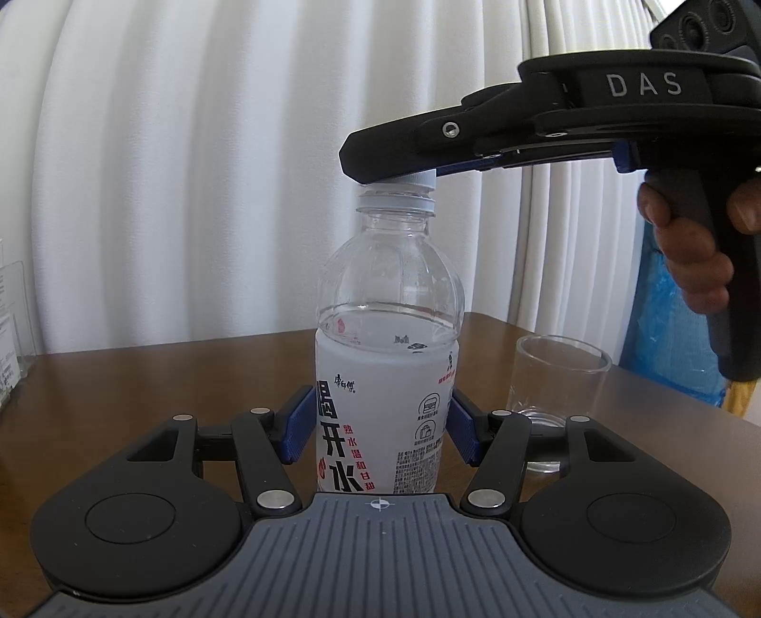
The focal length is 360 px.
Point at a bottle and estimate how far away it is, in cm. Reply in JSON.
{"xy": [389, 293], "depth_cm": 11.4}
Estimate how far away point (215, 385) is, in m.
0.334
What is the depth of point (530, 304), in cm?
66.3
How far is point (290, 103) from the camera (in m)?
0.434
